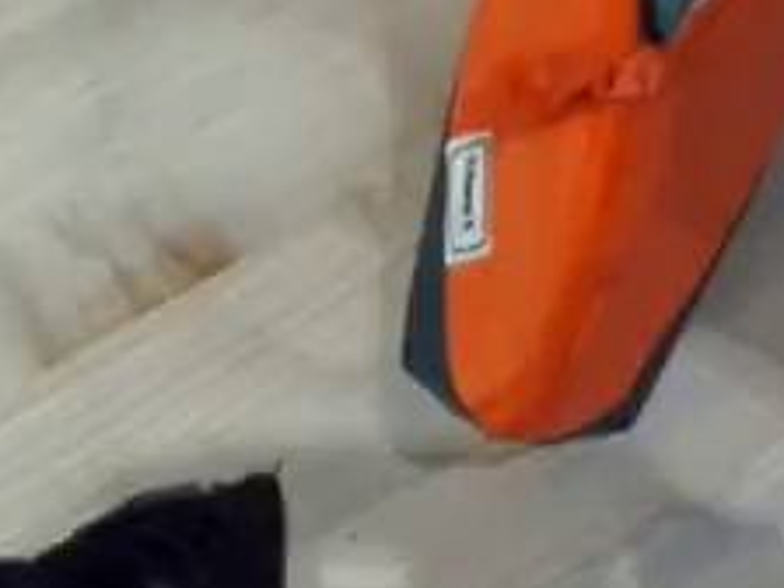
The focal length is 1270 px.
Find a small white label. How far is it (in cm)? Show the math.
Pixel: (467, 152)
Edge pixels: (467, 138), (467, 260)
Span in pixels = 260 − 138 = 122 px
Real span ≈ 3.6 cm
Distance = focal length × real span / span in pixels = 1270 × 3.6 / 122 = 37.5 cm
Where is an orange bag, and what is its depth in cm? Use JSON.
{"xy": [617, 127], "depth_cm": 32.2}
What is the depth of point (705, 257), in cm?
37.1
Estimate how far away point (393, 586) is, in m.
0.401
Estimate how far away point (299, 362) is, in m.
0.411
